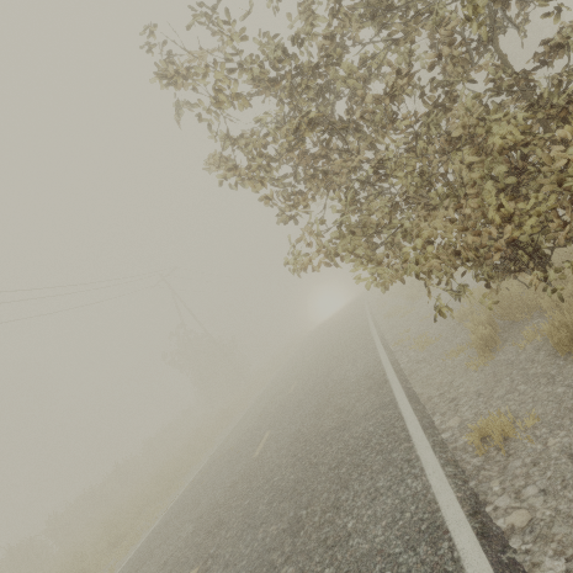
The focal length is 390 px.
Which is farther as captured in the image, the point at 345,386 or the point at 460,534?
the point at 345,386

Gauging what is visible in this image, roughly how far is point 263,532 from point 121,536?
9.55 m

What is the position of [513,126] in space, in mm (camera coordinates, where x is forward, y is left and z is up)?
(3001, -1855, 1307)

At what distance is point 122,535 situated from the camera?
1259 centimetres

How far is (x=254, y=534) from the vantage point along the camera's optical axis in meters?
5.47

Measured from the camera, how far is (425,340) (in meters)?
8.71

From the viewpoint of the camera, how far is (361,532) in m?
3.87

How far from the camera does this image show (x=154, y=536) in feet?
30.9

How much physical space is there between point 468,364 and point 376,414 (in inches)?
67.4

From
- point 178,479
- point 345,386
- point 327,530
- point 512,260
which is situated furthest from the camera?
point 178,479

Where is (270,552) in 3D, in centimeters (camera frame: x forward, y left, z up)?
(472, 15, -305)

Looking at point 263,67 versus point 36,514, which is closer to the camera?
point 263,67

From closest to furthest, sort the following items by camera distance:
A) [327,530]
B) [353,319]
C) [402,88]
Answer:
[402,88]
[327,530]
[353,319]

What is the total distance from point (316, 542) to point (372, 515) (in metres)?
0.72

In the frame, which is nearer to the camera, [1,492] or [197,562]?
[197,562]

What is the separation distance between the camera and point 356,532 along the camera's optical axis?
3.93 m

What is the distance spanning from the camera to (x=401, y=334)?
37.2 feet

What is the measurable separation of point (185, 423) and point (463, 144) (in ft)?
110

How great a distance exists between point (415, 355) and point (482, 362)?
2935mm

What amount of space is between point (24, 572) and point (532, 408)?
75.0 feet
